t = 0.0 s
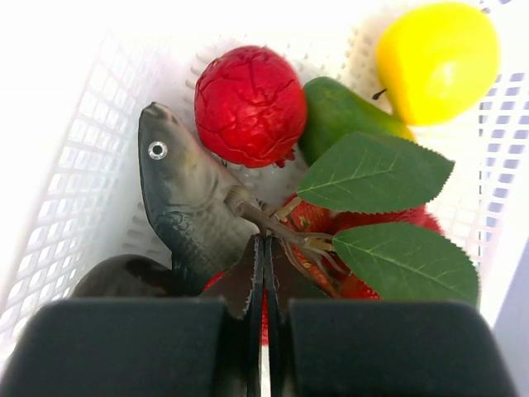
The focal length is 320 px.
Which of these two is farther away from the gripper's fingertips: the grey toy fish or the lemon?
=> lemon
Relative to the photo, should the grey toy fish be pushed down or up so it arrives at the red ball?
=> up
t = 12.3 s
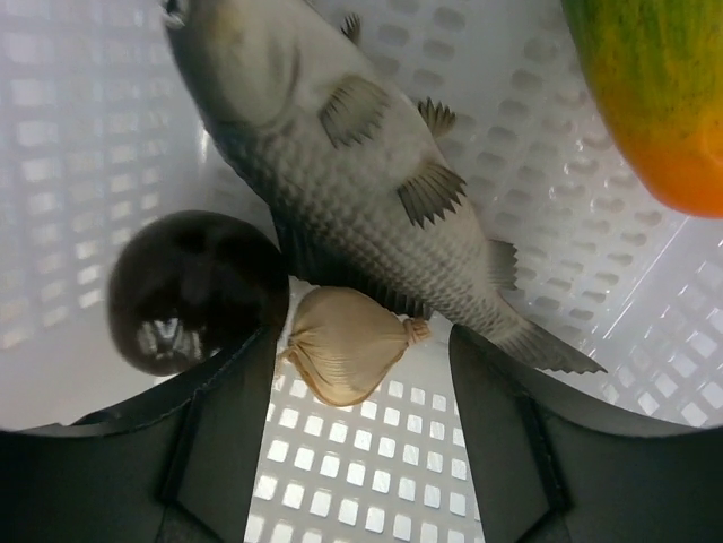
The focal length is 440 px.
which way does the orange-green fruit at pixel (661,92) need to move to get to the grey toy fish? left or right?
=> left
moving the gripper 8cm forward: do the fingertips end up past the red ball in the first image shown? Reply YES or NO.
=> YES
